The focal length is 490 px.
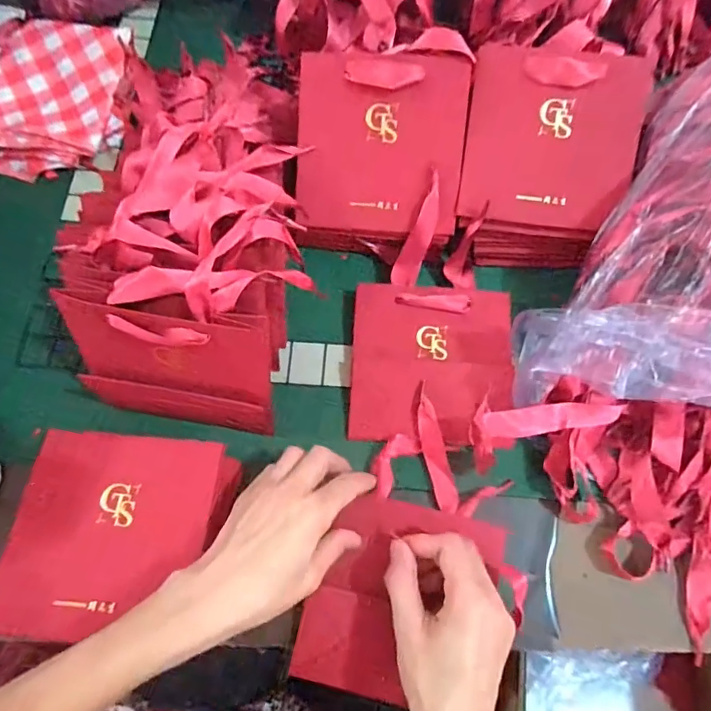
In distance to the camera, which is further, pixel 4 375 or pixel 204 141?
pixel 4 375

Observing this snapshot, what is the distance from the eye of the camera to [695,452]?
359mm

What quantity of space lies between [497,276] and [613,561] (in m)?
0.258

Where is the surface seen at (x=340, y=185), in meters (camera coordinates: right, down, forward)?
(-0.013, -0.148, 0.427)

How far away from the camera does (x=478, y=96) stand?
0.405m

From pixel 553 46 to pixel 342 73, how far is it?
176mm

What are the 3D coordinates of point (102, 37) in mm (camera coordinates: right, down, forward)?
(-257, -322, 494)

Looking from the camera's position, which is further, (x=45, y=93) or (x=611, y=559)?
(x=45, y=93)

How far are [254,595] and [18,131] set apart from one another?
49.1cm

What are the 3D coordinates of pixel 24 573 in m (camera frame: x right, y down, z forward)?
(-0.227, 0.149, 0.333)

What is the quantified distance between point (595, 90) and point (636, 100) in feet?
0.108

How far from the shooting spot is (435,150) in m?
0.413

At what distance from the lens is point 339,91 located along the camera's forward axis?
0.403 meters

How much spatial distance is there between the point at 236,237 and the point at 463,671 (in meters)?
0.300

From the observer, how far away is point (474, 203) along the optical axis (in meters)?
0.418

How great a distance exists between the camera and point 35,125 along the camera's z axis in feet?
1.587

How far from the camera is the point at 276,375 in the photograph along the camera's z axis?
1.430 ft

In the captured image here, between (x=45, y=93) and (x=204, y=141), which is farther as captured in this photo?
(x=45, y=93)

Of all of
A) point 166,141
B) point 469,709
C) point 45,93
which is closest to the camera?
point 469,709

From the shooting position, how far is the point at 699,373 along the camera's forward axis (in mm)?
323

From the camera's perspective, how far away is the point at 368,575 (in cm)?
37.0

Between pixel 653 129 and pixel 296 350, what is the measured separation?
1.204ft

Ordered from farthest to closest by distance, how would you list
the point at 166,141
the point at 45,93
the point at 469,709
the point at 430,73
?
the point at 45,93 > the point at 430,73 > the point at 166,141 > the point at 469,709
